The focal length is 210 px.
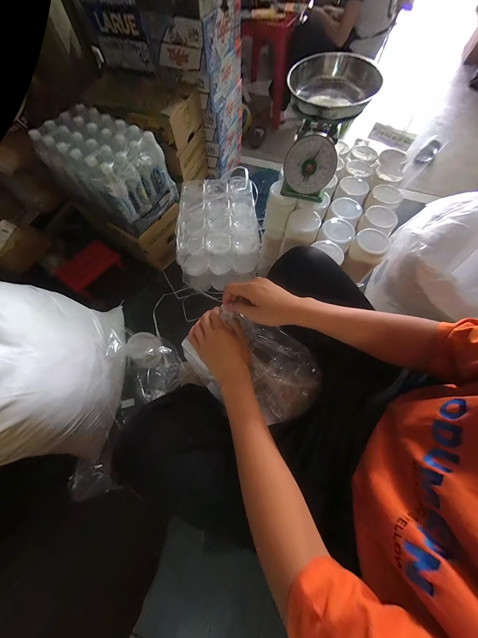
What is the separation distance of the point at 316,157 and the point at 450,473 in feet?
2.174

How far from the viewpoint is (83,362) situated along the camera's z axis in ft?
1.831

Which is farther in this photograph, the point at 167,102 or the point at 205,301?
the point at 205,301

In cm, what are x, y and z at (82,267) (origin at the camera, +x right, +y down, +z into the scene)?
(-79.2, -25.8, 105.2)

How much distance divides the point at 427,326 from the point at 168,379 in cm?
67.1

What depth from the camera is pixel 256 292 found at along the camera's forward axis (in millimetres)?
348

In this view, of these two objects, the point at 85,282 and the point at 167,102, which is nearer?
the point at 167,102

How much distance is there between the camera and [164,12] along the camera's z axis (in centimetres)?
70.4

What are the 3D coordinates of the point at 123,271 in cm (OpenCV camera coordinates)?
(-60.2, -24.5, 108.0)

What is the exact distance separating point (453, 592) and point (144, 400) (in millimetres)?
762

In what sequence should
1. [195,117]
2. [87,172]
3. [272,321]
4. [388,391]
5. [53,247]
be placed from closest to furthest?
[272,321]
[388,391]
[87,172]
[195,117]
[53,247]

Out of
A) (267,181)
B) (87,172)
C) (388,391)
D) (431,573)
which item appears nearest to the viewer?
(431,573)

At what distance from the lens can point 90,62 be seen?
3.410 feet

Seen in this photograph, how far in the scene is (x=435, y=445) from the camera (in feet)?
0.765

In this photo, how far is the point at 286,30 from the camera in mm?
1392

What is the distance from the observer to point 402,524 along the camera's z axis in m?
0.205

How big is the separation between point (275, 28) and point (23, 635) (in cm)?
319.3

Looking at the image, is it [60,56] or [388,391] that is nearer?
[388,391]

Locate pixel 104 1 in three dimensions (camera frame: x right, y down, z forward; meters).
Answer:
(-0.472, -1.115, 0.731)

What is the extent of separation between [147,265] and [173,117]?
613mm

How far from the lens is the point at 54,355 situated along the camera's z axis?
0.495 meters

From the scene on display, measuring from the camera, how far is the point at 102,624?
80.0 centimetres

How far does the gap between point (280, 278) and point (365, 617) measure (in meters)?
0.476
